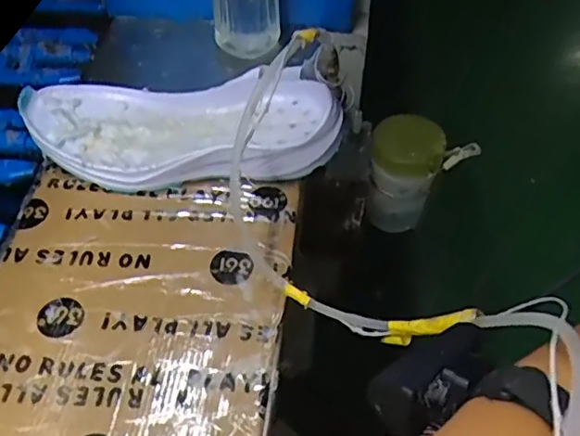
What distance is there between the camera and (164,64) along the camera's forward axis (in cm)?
61.6

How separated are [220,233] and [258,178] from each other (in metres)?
0.057

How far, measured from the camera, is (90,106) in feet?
1.767

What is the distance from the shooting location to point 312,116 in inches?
20.10

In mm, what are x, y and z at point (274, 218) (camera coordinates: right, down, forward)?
(-13, 0, 497)

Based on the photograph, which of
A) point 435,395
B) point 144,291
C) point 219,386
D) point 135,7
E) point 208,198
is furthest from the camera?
point 135,7

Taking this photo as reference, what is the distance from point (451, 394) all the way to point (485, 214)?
1.441 m

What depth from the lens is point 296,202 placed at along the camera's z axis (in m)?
0.509

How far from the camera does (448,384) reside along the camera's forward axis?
0.951ft

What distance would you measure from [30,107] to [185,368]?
27.4cm

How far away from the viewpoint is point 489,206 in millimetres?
1626

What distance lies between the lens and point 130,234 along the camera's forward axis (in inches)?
19.12

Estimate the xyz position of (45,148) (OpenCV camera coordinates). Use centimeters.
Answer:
(-20.9, -5.9, 49.9)

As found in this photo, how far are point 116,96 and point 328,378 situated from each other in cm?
76.4

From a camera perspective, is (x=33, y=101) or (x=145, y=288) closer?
(x=145, y=288)

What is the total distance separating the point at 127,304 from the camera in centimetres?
44.6

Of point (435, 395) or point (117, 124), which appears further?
point (117, 124)

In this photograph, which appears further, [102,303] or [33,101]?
[33,101]

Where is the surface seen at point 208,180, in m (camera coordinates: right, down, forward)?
(-0.071, -0.032, 0.504)

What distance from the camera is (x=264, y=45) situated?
0.624 metres

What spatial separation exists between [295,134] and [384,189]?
176 mm

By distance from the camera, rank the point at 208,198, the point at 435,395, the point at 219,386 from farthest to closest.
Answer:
the point at 208,198
the point at 219,386
the point at 435,395

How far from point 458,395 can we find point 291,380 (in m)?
0.888
